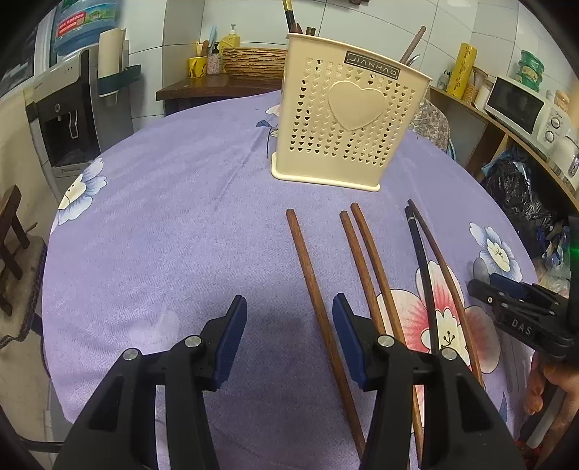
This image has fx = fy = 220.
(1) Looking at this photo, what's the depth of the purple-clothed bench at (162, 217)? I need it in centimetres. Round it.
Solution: ~17 cm.
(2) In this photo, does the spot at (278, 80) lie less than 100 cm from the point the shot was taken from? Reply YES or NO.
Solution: YES.
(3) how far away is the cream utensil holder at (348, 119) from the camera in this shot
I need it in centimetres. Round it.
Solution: ~18 cm.
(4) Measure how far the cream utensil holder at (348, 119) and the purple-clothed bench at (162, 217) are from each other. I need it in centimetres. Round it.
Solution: ~19 cm.
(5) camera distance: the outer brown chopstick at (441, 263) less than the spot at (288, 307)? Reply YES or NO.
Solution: NO.
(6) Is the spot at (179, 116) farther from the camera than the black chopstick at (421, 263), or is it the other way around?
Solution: The spot at (179, 116).
